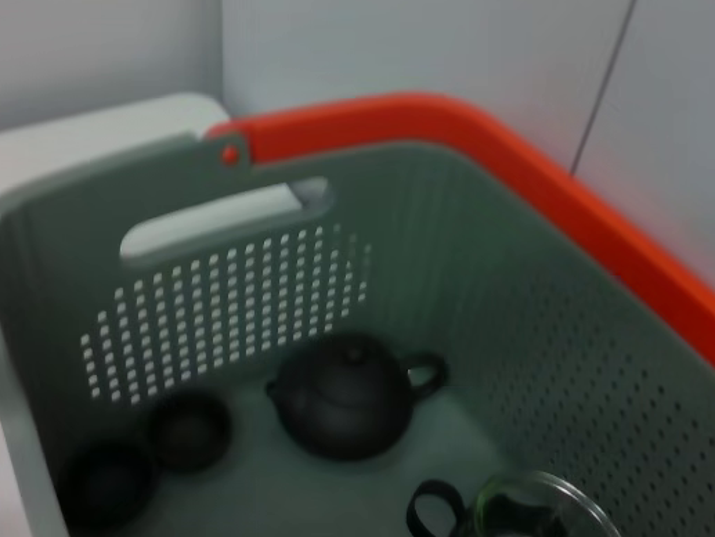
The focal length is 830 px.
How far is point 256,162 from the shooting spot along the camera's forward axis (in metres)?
0.402

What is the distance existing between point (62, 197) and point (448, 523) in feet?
0.877

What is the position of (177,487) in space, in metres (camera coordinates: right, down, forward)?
(-0.098, 0.120, 0.464)

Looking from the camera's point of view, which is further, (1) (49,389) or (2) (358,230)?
(2) (358,230)

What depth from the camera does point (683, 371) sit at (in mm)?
358

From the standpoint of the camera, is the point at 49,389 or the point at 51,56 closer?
the point at 49,389

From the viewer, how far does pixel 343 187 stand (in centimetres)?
43.7

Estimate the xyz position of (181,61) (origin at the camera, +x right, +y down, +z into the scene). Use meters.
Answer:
(-0.152, -0.180, 0.730)

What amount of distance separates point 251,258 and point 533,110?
0.537ft

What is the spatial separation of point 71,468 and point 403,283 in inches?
8.21

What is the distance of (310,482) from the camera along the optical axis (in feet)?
1.555

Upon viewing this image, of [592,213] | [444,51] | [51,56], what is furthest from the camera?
[51,56]

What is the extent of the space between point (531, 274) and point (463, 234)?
0.050 metres

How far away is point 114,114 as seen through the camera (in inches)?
27.56

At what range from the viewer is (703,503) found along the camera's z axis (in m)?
0.373

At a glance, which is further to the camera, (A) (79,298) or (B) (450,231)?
(B) (450,231)

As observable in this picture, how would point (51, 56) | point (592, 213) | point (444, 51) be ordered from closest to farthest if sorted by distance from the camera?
point (592, 213), point (444, 51), point (51, 56)

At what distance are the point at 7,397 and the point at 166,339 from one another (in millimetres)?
154

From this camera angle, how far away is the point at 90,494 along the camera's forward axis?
44.0cm

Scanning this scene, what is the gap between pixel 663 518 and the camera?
1.310ft

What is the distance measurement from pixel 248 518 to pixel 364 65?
281mm

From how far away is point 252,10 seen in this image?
639mm

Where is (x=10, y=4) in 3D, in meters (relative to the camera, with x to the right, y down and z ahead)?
(-0.252, -0.192, 0.615)
